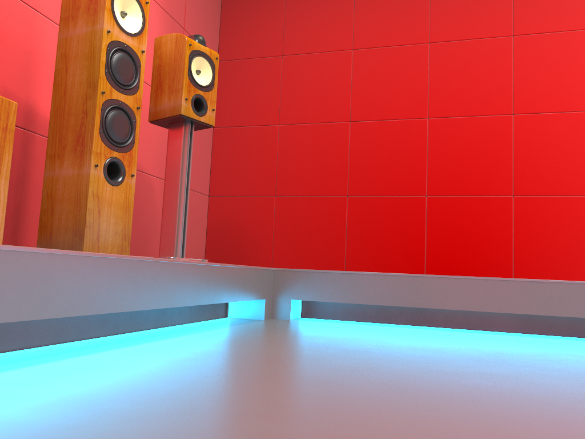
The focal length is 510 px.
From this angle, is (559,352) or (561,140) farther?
(561,140)

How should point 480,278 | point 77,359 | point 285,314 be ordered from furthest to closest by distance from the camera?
point 285,314 → point 480,278 → point 77,359

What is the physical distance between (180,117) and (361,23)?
5.78 ft

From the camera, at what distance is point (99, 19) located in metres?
1.72

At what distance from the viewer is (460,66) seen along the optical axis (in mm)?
3196

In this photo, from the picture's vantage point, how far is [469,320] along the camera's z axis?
8.03ft

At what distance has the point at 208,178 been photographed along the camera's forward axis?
3598mm

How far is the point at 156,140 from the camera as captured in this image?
2.95 m

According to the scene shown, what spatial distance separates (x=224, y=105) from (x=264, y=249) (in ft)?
3.57

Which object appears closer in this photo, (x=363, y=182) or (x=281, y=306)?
(x=281, y=306)

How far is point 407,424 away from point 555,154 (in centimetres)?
268

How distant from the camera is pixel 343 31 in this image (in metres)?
3.45

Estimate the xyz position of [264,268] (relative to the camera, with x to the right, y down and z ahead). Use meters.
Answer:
(-0.14, 0.24, 2.42)

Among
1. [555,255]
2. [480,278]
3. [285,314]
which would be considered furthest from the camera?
[555,255]

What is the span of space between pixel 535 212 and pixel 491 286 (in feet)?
3.14

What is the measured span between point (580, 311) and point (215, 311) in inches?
62.8

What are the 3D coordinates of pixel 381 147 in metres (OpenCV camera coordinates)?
(0.58, -0.47, 3.28)

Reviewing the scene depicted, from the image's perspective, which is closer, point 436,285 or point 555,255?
point 436,285

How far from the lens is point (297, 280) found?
251 cm

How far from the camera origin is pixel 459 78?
3.19 meters

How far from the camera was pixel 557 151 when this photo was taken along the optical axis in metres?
2.97

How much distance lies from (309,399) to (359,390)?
0.14m

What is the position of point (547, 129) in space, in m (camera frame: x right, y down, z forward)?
(1.51, -0.53, 3.00)
